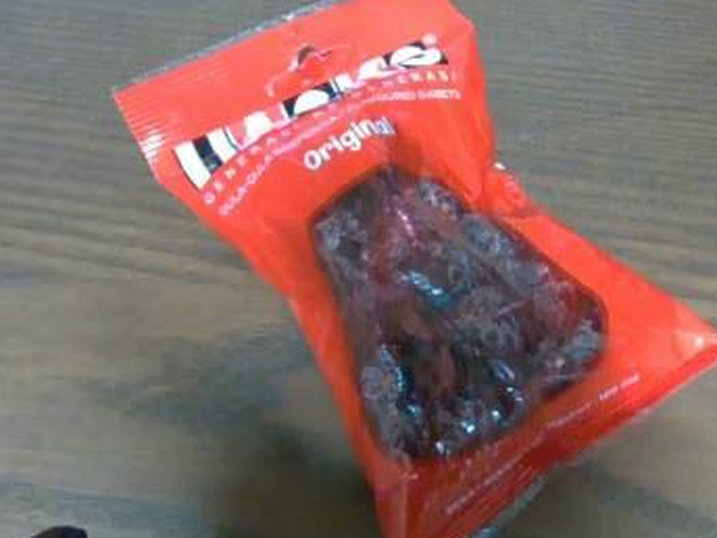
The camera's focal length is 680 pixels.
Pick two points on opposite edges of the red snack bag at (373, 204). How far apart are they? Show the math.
True span ≈ 15.4 cm
Edge pixels: (249, 36), (564, 461)
Span in the image = √((564 - 249)² + (461 - 36)²) = 529 px
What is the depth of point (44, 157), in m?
0.233
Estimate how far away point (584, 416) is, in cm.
18.1
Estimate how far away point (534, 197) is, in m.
0.233
